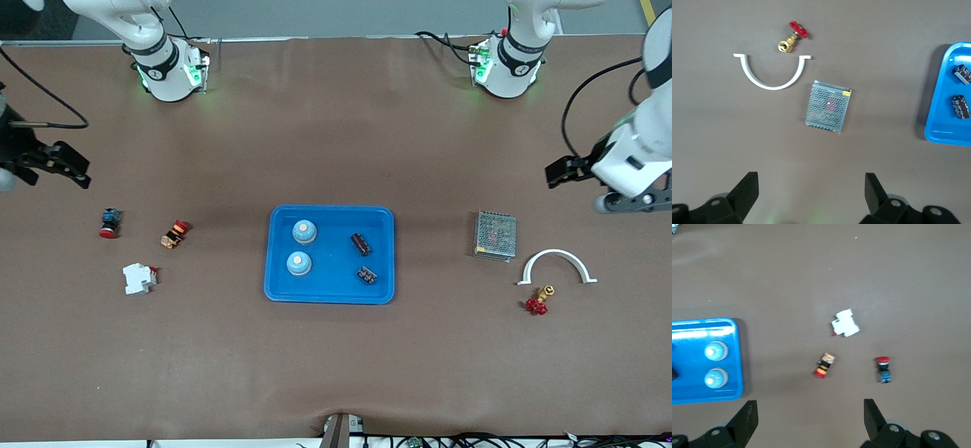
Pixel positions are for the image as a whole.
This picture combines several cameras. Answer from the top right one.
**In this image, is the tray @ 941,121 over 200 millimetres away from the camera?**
Yes

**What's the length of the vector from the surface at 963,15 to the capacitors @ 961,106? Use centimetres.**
22.4 centimetres

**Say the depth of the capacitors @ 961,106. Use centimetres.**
47.0 centimetres

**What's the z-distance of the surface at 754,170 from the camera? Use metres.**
0.589 metres

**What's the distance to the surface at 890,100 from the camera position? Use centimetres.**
50.4 centimetres

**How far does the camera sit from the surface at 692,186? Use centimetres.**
61.7 centimetres

